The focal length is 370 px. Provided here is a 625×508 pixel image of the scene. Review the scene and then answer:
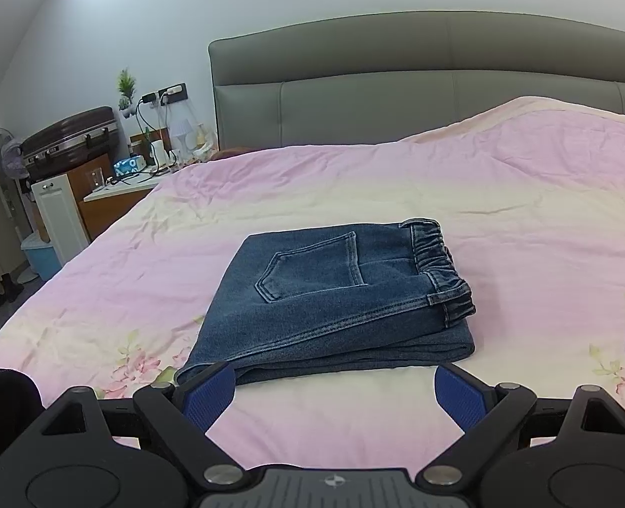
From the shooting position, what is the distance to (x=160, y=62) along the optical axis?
4.959 feet

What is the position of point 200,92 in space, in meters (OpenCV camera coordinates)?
(-0.514, -0.738, 1.534)

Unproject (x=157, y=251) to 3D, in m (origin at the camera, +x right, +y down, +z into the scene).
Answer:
(-0.292, -0.008, 0.659)

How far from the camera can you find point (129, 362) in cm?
39.4

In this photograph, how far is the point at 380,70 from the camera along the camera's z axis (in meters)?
1.171

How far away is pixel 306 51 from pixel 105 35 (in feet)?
3.901

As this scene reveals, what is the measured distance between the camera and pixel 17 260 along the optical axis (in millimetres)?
2149

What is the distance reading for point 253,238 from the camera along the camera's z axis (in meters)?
0.556

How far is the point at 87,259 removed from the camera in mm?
650

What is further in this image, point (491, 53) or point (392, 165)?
point (491, 53)

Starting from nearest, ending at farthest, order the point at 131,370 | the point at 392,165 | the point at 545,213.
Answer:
the point at 131,370 < the point at 545,213 < the point at 392,165

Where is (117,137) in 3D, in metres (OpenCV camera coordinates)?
(-1.043, -0.632, 1.720)

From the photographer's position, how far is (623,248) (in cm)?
45.0

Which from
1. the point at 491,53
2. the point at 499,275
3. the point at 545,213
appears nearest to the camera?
the point at 499,275

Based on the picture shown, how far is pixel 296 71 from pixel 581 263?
1.163m

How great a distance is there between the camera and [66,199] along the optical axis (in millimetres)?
1503

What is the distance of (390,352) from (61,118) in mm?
2387

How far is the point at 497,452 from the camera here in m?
0.063

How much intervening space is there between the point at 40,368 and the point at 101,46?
187.9 centimetres

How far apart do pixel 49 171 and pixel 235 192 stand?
1.355 meters

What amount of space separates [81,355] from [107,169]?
1.531m

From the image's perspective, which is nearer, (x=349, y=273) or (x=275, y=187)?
(x=349, y=273)
